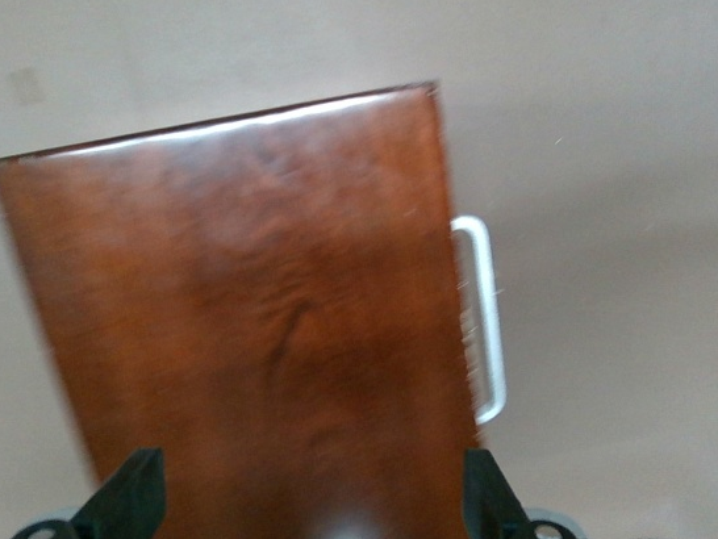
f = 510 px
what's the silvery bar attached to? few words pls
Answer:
side of the brown wooden object
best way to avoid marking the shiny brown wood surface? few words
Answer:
soft contact, don't scrape it
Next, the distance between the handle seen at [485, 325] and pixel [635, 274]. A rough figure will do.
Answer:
Best guess: 0.18 metres.
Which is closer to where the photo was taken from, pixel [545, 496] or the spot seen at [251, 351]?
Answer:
The spot seen at [251, 351], I think.
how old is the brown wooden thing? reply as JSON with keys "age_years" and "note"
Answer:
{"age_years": null, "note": "can't tell age from a photo"}
